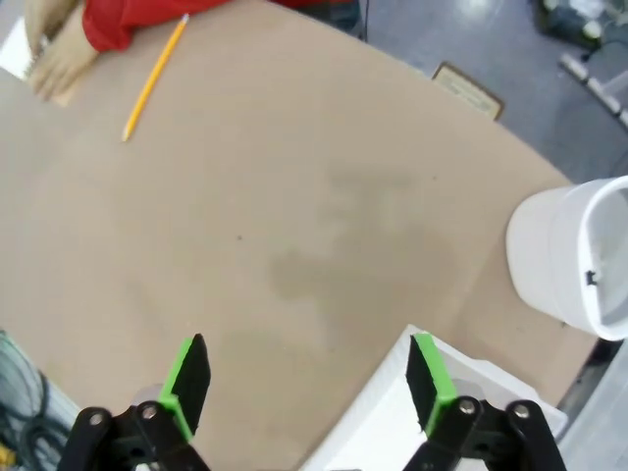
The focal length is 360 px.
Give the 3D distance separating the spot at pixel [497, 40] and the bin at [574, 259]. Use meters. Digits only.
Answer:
1.406
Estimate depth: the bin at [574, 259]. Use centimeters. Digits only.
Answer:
21.8
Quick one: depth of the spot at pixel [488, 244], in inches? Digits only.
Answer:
13.8
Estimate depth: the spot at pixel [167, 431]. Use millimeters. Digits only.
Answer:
80
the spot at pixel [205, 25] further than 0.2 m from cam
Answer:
yes
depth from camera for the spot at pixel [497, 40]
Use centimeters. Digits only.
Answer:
117.4
